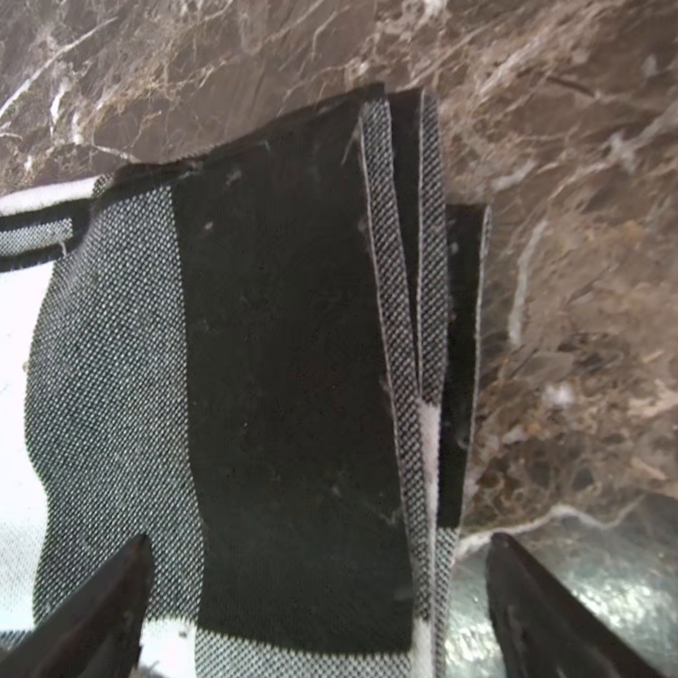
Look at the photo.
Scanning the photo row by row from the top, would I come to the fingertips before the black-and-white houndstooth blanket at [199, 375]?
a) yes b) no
b)

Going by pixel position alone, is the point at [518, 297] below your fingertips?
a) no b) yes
a)

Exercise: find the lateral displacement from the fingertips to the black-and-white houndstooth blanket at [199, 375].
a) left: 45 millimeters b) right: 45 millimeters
a)

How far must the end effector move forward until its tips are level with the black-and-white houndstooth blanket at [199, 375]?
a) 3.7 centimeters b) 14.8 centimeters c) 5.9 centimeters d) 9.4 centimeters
c)

